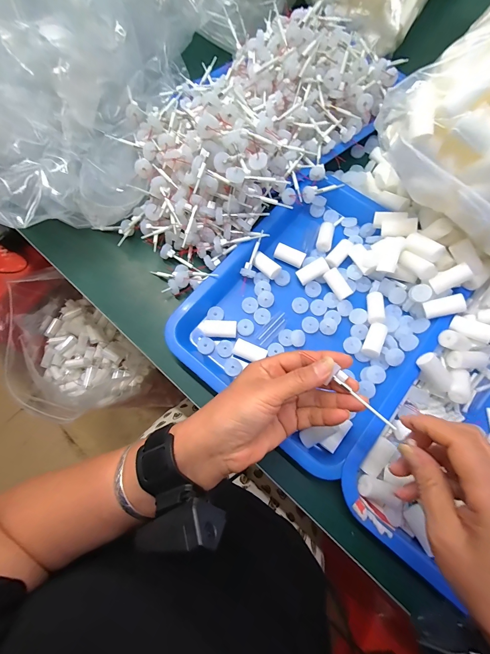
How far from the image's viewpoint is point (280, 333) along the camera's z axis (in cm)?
36.5

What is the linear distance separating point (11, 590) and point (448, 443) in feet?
1.07

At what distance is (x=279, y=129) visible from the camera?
390 mm

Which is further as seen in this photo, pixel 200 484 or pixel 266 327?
pixel 266 327

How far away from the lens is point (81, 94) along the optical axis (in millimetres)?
399

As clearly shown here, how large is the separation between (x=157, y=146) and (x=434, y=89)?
0.30 m

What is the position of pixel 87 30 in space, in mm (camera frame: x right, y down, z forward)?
(-190, -357, 348)

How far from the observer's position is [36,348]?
0.70 meters

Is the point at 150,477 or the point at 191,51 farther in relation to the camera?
the point at 191,51

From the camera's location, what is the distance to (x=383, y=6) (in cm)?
46.9

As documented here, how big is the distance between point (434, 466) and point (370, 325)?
0.18m

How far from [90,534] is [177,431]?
0.366 feet

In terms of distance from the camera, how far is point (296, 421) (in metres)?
0.26

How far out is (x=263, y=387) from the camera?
228mm

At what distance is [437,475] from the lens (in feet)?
0.69

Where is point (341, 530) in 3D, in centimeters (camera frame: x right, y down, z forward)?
(10.4, 21.8, 31.1)

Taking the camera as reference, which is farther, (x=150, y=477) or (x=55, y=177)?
(x=55, y=177)

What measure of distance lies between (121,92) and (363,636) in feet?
3.05

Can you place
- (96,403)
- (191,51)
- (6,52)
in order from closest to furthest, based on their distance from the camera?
(6,52) → (191,51) → (96,403)

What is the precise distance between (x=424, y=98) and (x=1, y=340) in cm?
72.5

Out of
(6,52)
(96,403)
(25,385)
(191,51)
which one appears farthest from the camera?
(96,403)

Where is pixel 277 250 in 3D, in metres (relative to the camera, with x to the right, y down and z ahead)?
(0.044, -0.102, 0.389)

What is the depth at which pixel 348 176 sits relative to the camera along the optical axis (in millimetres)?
425
